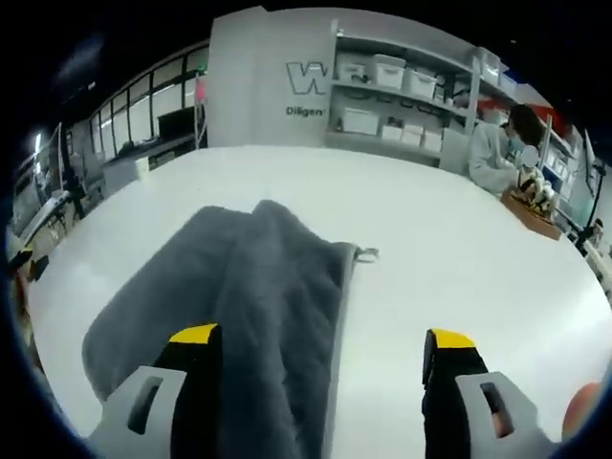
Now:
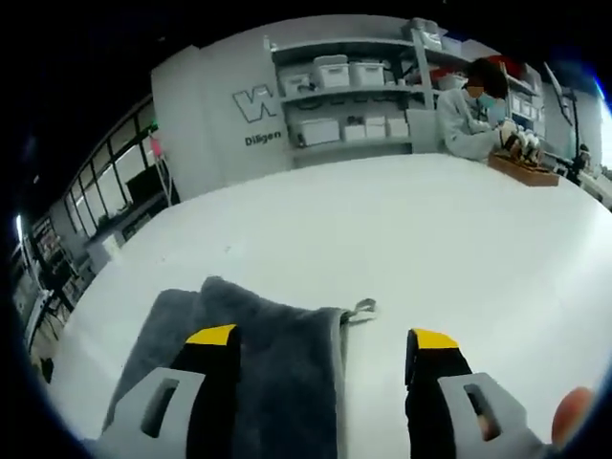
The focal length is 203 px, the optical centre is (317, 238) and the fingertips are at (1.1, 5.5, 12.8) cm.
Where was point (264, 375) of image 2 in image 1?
[293, 278]
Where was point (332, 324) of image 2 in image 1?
[347, 253]
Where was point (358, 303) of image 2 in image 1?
[366, 248]
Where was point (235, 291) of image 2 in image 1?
[285, 212]
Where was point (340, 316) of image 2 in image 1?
[354, 250]
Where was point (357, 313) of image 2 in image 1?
[365, 253]
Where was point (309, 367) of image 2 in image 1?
[326, 276]
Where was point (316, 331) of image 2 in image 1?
[336, 255]
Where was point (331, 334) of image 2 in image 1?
[346, 260]
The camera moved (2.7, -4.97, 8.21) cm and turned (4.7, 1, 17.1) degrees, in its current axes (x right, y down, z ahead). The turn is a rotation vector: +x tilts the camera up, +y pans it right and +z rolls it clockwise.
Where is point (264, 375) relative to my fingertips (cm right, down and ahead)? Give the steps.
Same point in image 1: (293, 278)
Lens distortion: too large to triangulate
Depth ≈ 14.0 cm
Right of the camera ≈ -4.6 cm
Down from the camera ≈ 11.7 cm
From the fingertips = (right, down, depth) − fingertips = (-4.6, 11.7, 14.0) − (1.1, 5.5, 12.8) = (-5.7, 6.2, 1.2) cm
Between the fingers? no
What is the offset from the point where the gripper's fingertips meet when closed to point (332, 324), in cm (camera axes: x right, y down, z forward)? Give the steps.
Same point in image 1: (347, 253)
Lens distortion: too large to triangulate
Depth ≈ 17.3 cm
Right of the camera ≈ 1.3 cm
Down from the camera ≈ 7.8 cm
From the fingertips = (right, down, depth) − fingertips = (1.3, 7.8, 17.3) − (1.1, 5.5, 12.8) = (0.2, 2.3, 4.5) cm
Between the fingers? no
